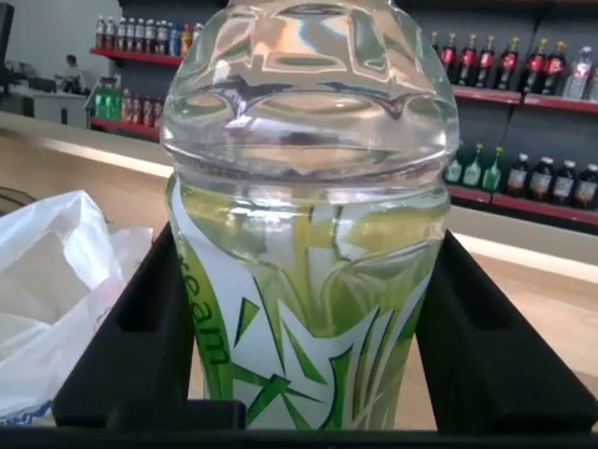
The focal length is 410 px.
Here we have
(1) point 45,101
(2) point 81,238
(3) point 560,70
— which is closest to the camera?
(2) point 81,238

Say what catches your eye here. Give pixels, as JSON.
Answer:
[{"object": "bottle", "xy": [310, 250]}]

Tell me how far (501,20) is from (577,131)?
54.2 centimetres

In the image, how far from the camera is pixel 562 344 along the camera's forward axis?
46.7 centimetres

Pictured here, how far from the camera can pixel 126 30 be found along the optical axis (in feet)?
6.396

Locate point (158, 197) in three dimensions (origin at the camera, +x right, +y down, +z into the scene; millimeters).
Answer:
(-234, -44, 663)

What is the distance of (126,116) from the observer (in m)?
2.164

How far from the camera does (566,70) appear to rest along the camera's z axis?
1.639 metres

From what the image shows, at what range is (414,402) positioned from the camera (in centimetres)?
40.8

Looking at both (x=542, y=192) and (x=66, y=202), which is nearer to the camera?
(x=66, y=202)

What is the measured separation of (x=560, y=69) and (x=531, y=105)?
0.167 m

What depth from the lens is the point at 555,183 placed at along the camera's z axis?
1652 millimetres

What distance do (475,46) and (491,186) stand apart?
0.580 m

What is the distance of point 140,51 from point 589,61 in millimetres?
1960

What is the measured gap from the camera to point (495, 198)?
167.3 centimetres

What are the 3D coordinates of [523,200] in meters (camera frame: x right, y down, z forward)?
(0.871, -0.094, 1.640)

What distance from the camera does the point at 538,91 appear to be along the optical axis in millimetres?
1663

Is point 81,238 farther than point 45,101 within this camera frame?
No
